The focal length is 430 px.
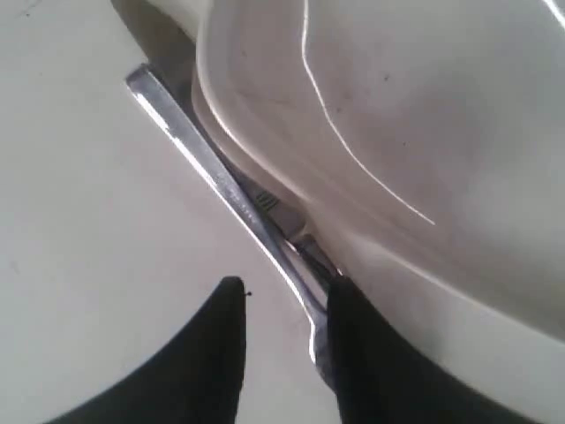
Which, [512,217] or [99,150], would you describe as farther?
[512,217]

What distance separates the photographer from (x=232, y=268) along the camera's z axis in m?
0.168

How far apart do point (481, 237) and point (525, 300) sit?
1.39 inches

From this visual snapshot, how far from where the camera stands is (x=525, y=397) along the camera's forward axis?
191 millimetres

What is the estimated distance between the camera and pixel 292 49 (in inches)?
6.86

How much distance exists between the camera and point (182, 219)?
165 mm

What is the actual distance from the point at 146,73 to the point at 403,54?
4.09 inches

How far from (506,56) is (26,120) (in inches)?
7.70

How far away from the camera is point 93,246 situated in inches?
6.22

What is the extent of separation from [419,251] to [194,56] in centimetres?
11.9

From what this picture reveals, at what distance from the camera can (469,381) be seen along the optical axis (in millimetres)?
187

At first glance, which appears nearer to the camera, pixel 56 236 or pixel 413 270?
pixel 56 236

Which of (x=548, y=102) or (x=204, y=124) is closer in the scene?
(x=204, y=124)

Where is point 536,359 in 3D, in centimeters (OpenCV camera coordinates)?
(11.2, 7.3, 19.3)

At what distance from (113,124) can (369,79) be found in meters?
0.102

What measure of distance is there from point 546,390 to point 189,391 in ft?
0.623

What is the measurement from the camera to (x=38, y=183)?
0.509 ft

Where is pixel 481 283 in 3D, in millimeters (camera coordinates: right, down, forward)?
(86, 39, 189)

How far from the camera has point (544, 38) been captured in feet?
0.647

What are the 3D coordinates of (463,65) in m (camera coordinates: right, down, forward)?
(0.078, -0.055, 0.189)

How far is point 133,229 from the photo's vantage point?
0.528ft
